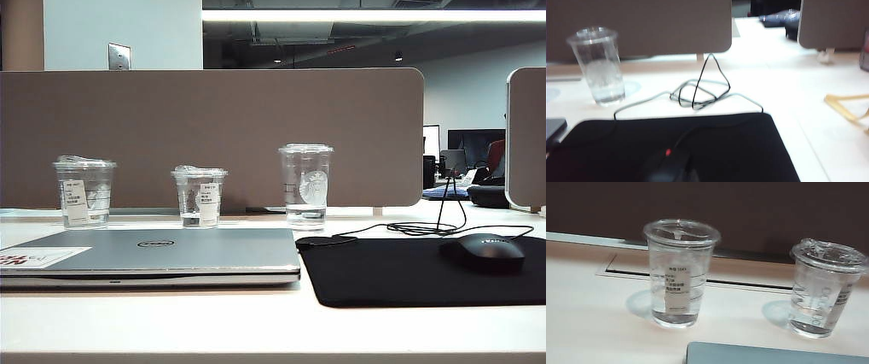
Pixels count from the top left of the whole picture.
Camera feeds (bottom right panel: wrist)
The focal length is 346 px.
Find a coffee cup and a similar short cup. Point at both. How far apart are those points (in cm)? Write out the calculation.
Coffee cup: at (825, 290), depth ≈ 42.3 cm
Similar short cup: at (679, 275), depth ≈ 41.3 cm
Difference in the image plane ≈ 17.9 cm
Depth difference = 42.3 - 41.3 = 1.0 cm
Total distance = √(difference in the image plane² + depth difference²) = √(17.9² + 1.0²) = 17.9 cm
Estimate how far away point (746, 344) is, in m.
0.436
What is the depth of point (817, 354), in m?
0.389
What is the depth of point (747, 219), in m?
0.668
